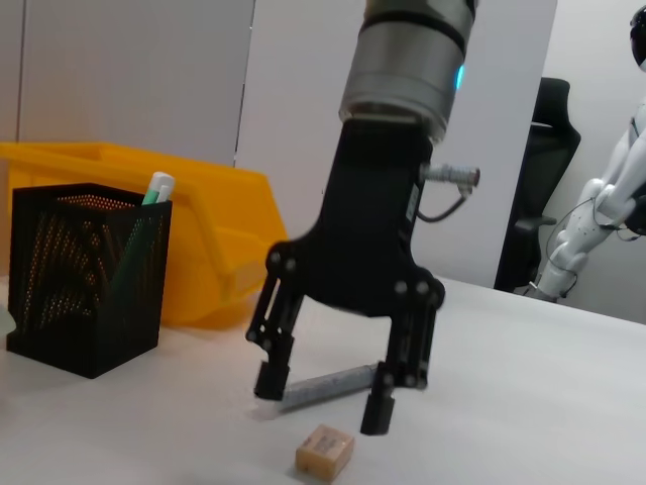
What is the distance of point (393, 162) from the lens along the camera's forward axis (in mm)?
282

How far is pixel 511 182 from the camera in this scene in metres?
0.84

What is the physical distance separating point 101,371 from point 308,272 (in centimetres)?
18.9

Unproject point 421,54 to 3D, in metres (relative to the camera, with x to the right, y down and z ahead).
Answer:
(0.047, -0.085, 0.275)

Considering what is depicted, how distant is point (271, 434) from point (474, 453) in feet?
0.41

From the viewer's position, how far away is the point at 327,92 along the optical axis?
87.3 centimetres

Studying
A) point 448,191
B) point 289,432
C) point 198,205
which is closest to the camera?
point 289,432

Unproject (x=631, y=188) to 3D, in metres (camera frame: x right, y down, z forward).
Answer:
(0.920, -0.165, 1.812)

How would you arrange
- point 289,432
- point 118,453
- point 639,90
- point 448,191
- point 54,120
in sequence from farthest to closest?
point 639,90, point 448,191, point 54,120, point 289,432, point 118,453

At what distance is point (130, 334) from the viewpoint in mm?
419

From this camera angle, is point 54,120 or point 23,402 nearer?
point 23,402

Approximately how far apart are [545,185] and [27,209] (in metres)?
2.39

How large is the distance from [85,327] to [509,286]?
2.27 meters

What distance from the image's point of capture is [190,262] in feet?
1.57

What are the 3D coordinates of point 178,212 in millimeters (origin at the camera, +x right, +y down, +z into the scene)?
(-105, -25, 469)

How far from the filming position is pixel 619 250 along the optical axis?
8.306 feet

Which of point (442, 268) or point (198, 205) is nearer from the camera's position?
point (198, 205)

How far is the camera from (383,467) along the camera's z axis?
0.34 meters

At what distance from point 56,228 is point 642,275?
261.2 cm

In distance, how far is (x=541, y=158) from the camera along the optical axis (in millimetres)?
2477

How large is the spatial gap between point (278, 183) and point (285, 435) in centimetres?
59.0

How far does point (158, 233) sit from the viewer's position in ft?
1.39

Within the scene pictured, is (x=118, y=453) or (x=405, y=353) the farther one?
(x=118, y=453)
